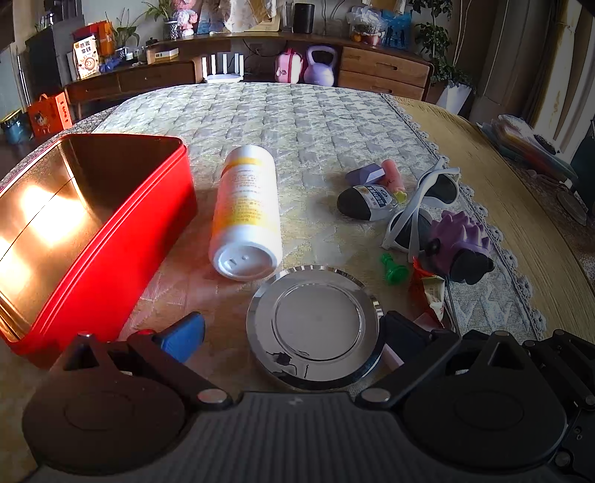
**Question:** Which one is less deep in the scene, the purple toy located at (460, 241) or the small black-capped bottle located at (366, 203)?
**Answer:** purple toy

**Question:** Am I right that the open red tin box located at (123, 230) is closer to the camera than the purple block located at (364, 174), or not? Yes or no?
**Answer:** Yes

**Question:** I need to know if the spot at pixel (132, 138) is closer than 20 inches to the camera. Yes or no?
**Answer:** Yes

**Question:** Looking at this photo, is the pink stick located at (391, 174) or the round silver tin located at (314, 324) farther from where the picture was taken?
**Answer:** pink stick

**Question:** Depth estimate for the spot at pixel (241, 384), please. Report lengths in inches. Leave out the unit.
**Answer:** 5.4

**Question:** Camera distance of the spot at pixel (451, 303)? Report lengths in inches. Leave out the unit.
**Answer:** 7.1

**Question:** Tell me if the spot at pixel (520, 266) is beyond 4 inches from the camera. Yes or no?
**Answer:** Yes

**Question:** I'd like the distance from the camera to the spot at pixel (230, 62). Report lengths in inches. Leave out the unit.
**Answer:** 56.0

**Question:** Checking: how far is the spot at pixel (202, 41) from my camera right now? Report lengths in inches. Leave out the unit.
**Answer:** 50.7

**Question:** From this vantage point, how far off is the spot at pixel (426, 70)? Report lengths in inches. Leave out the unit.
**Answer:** 46.6

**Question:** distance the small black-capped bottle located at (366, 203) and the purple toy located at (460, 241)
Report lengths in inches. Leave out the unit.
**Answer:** 3.3

